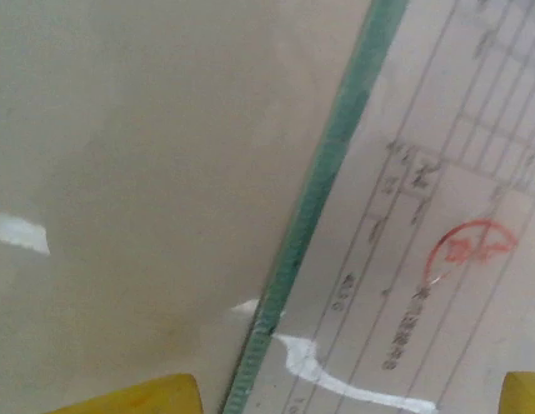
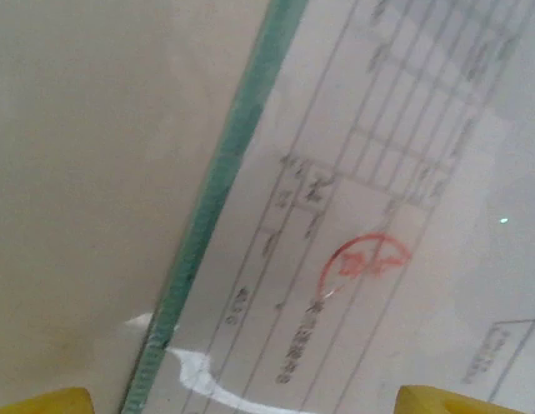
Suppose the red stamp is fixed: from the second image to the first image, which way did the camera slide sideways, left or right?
left
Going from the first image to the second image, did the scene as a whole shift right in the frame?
no
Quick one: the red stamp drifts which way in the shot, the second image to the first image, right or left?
right
